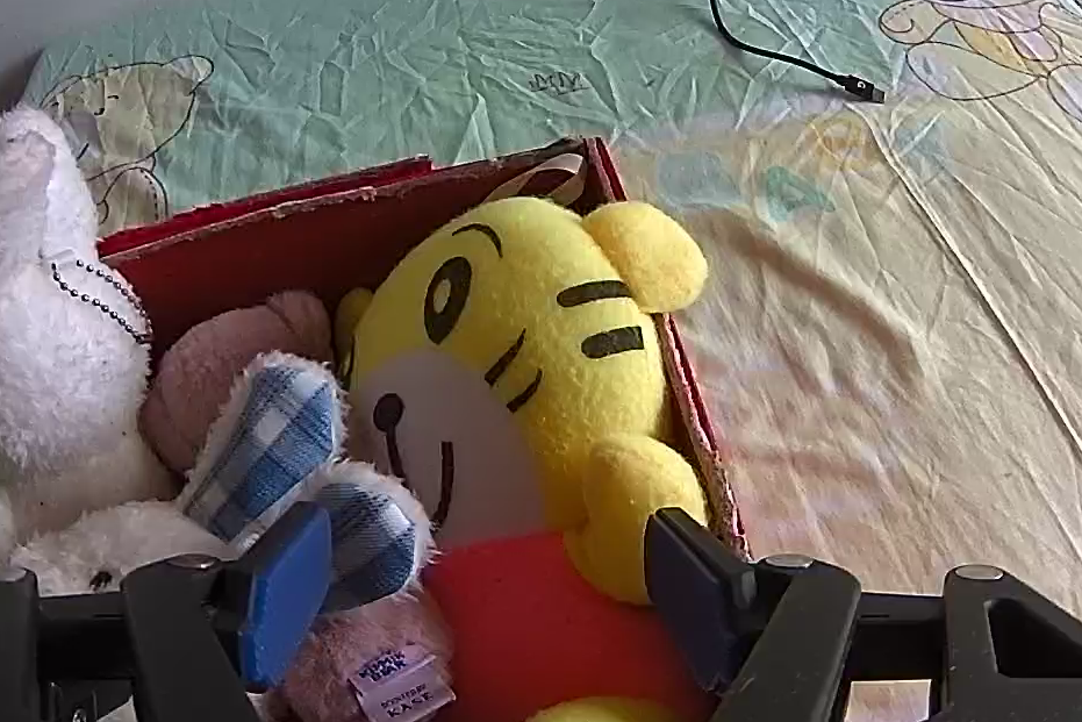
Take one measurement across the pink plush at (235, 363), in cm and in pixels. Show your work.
Physical size ~ 7.2 cm
Endpoints: (142, 434), (319, 300)
Size in the image = sqrt((319 - 142)**2 + (434 - 300)**2) = 222 px
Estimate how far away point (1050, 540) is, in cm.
28.2
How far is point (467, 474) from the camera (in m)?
0.207
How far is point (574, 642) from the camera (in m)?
0.191
